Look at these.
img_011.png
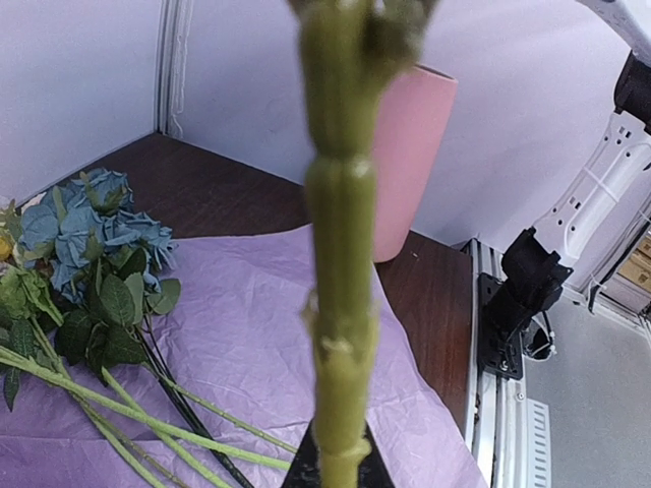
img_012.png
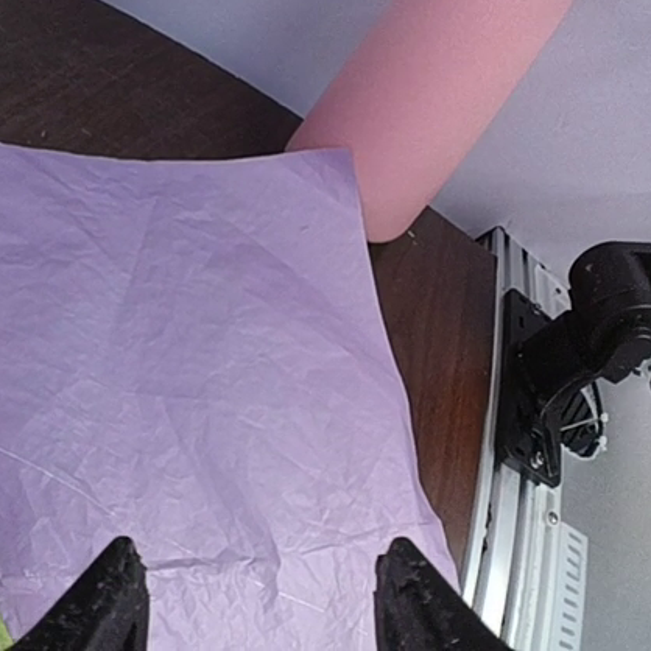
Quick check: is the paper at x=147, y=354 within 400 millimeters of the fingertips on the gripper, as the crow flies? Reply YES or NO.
YES
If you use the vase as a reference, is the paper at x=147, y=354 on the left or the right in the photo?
left
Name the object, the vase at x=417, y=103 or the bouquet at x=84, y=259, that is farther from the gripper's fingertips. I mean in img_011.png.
the vase
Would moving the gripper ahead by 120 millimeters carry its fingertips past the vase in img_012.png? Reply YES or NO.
NO
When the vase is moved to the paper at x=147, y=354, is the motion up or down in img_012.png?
down
